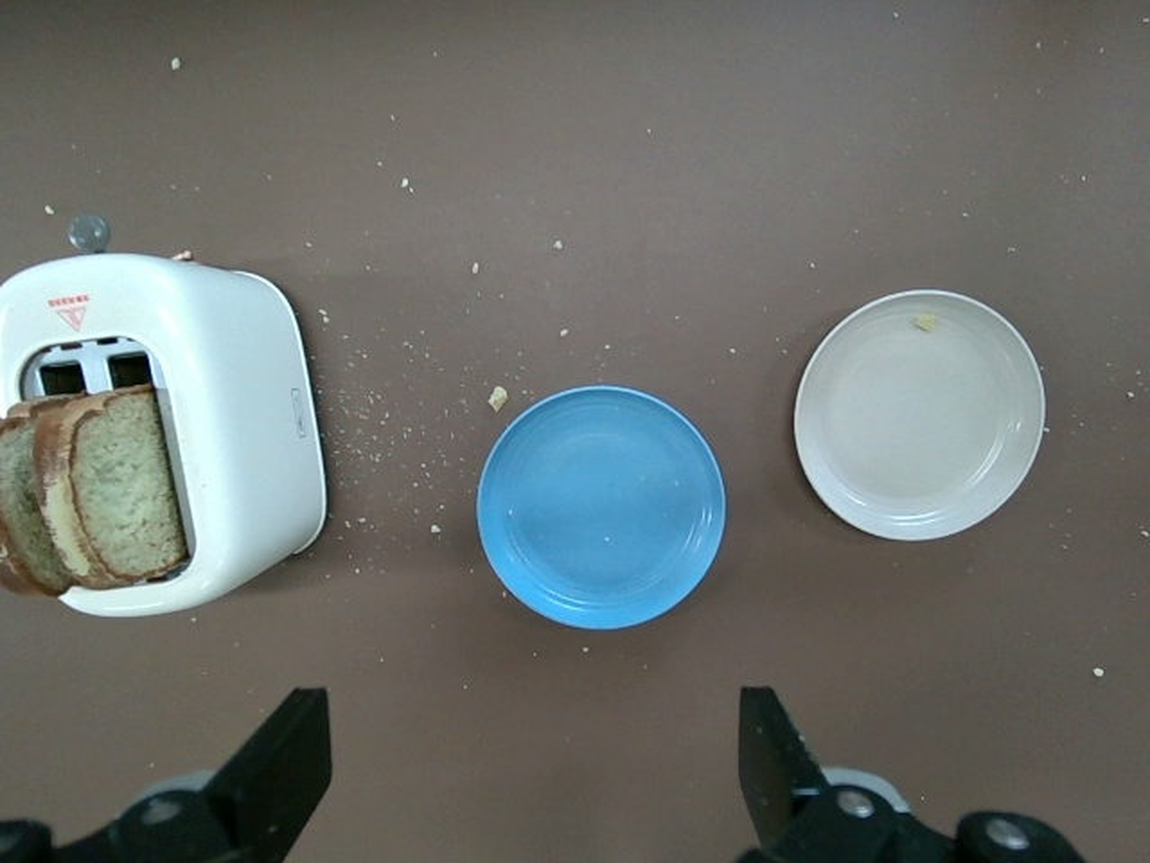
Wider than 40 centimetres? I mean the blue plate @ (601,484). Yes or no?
No
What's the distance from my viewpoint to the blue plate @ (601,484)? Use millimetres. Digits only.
569
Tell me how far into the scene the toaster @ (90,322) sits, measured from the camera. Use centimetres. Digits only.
40.5
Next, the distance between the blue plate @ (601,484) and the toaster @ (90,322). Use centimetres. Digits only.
36.1
